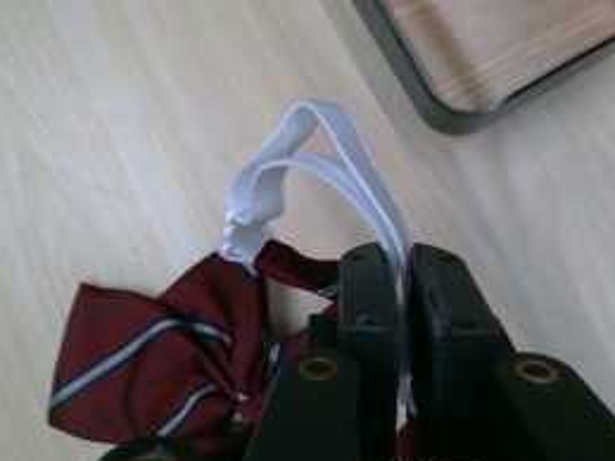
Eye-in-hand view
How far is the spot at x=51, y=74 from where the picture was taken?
240 millimetres
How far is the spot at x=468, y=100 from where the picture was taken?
209 millimetres
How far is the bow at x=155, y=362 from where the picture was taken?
210 millimetres
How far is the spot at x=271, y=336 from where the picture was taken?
217 millimetres
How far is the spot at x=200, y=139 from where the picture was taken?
229 millimetres
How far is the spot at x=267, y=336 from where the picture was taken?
213 millimetres
